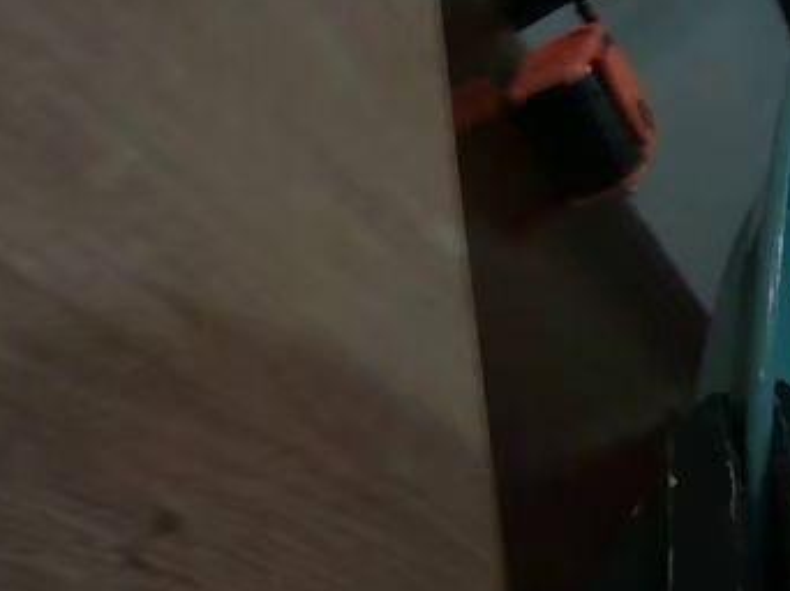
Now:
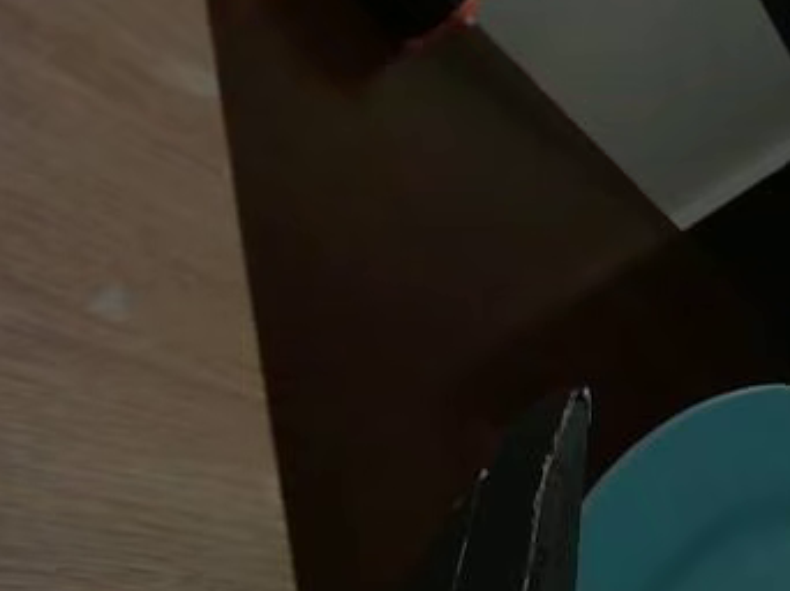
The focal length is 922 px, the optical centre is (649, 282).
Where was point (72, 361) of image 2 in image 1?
[390, 529]
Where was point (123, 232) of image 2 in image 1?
[415, 394]
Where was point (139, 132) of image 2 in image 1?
[420, 293]
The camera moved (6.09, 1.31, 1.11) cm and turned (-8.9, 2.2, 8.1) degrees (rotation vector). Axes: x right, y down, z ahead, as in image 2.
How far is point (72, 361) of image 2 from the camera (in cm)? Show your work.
Same point in image 1: (390, 529)
Lens distortion: too large to triangulate
Estimated depth ≈ 18.3 cm
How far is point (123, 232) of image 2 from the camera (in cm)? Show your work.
Same point in image 1: (415, 394)
Lens distortion: small
Corrected for the turn = (415, 394) rotated by (8.9, -2.2, -8.1) degrees = (388, 285)
Disparity in x = 388 - 123 = 265 px
Pixels from centre = 388 - 649 = -261 px
Depth = (focal length · move right - pixels from centre · move ahead) / disparity = (922 · 6.09 - (-261) · 1.11) / 265 = (5614.98 - (-289.71)) / 265 = 5904.69 / 265 = 22.3 cm
